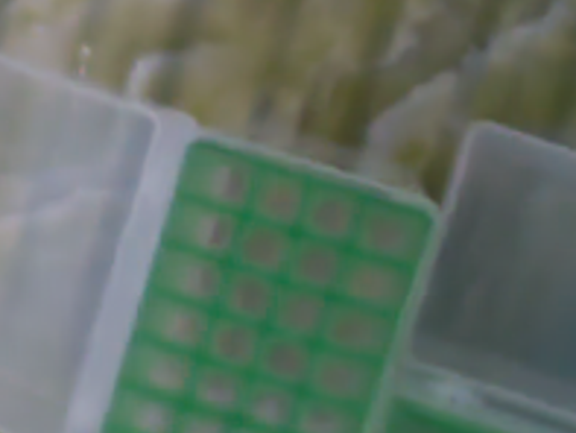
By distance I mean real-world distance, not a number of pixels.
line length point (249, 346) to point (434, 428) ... 7 centimetres
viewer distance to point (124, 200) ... 56 centimetres
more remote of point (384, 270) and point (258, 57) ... point (258, 57)
